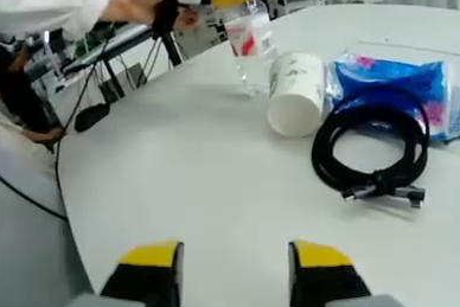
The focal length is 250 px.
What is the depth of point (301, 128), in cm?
23.9
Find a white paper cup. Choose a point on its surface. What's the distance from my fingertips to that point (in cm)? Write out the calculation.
Where the fingertips would meet: pixel (253, 235), depth ≈ 12.8 cm
White paper cup: pixel (296, 95), depth ≈ 21.9 cm
Ahead = object depth - fingertip depth = 21.9 - 12.8 = 9.1 cm
Right of the fingertips ≈ 4.6 cm
Down from the fingertips ≈ -9.1 cm
Total distance = √(ahead² + right² + down²) = √(9.1² + 4.6² + (-9.1)²) = 13.7 cm
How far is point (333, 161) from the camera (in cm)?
18.8
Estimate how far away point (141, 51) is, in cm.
187.6
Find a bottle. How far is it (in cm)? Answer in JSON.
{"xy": [250, 46], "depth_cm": 30.5}
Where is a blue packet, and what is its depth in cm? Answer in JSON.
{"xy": [395, 80], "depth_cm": 20.6}
